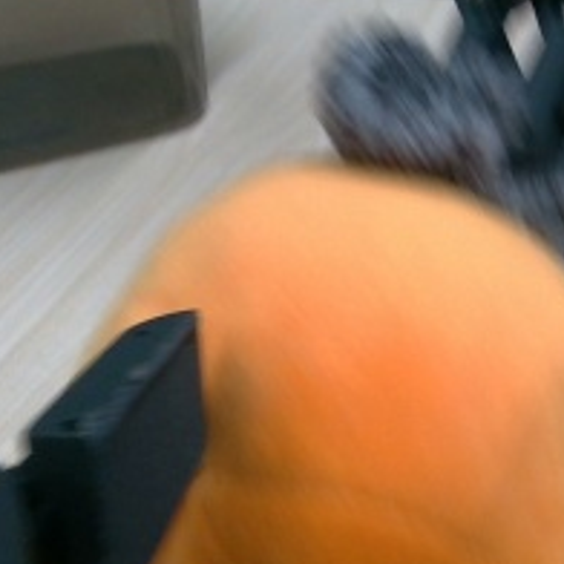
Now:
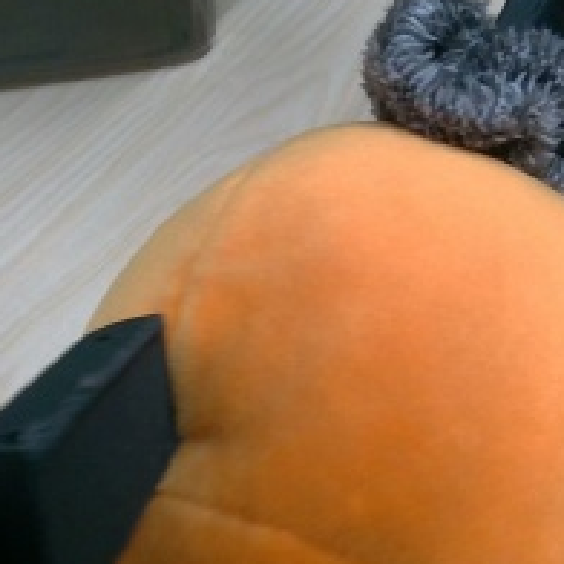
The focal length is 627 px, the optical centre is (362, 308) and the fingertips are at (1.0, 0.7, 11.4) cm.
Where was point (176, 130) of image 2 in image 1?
[177, 195]
